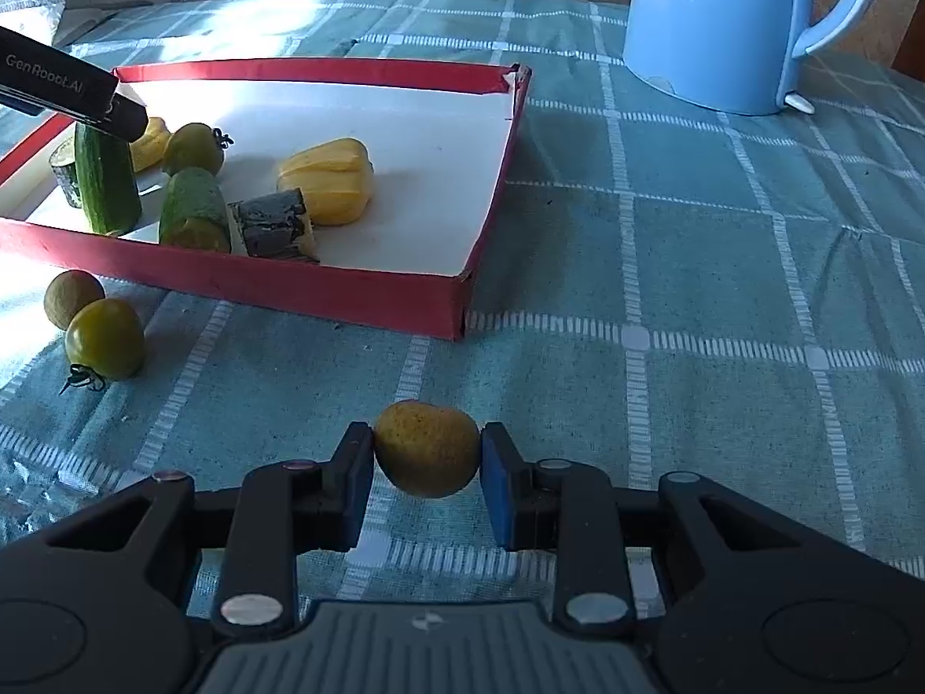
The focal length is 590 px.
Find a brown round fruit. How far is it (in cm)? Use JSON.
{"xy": [423, 445], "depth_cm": 13.4}
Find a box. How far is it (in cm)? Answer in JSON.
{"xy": [437, 129], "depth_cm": 34.7}
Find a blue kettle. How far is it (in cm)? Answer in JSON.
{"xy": [721, 30], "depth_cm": 36.1}
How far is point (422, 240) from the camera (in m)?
0.28
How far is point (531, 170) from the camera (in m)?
0.32
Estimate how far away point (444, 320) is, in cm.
22.8
